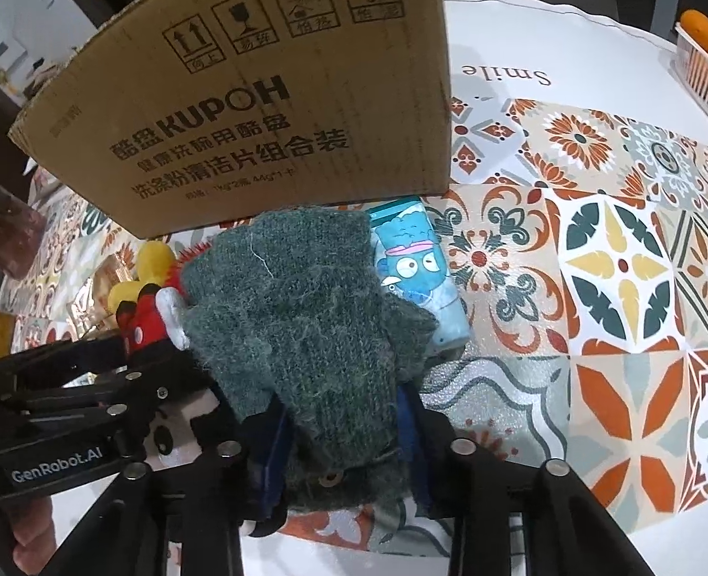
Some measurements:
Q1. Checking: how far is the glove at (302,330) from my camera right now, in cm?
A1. around 10.0 cm

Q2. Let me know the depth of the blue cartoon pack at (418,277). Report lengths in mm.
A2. around 133 mm

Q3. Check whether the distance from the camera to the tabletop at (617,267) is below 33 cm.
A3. yes

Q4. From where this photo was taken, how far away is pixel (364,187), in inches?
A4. around 6.8 in

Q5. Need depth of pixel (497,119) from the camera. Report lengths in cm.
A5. around 19.3 cm

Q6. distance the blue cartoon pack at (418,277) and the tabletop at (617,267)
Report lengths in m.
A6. around 0.124 m

